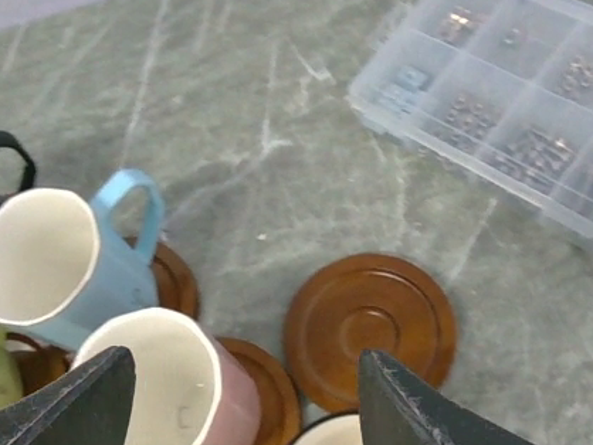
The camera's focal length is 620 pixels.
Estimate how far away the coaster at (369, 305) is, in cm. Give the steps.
Actual size ≈ 10.9 cm
Opposite edges: (285, 350), (450, 306)
Size in the image = √((450 − 285)² + (350 − 306)²) = 171 px
Distance = focal length × actual size / size in the image = 620 × 10.9 / 171 = 39.5 cm
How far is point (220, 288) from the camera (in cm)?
44.0
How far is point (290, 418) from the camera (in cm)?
38.6
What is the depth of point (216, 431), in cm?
29.5
